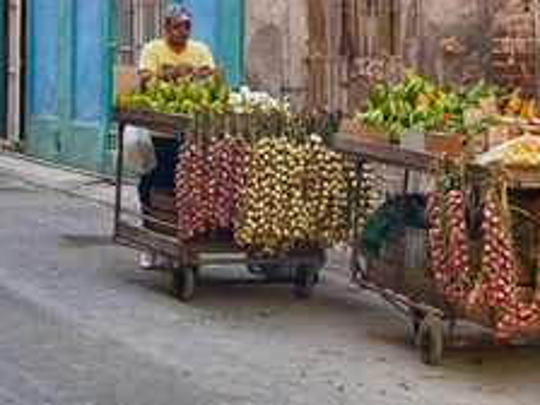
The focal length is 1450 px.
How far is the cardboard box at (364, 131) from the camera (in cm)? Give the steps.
Endpoints: (339, 125), (391, 138)
Physical span ≈ 29.0 cm
Span in pixels = √((391 - 339)² + (138 - 125)²) = 54 px
Depth = focal length · physical span / span in pixels = 1450 · 29.0 / 54 = 778.7 cm
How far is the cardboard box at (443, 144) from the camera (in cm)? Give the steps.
Endpoints: (425, 143), (464, 146)
Physical span ≈ 18.9 cm
Span in pixels = √((464 - 425)² + (146 - 143)²) = 39 px
Depth = focal length · physical span / span in pixels = 1450 · 18.9 / 39 = 702.7 cm
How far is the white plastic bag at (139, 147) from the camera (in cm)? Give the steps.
Endpoints: (138, 126), (139, 175)
Physical span ≈ 31.2 cm
Span in pixels = √((139 - 138)² + (175 - 126)²) = 49 px
Depth = focal length · physical span / span in pixels = 1450 · 31.2 / 49 = 923.3 cm
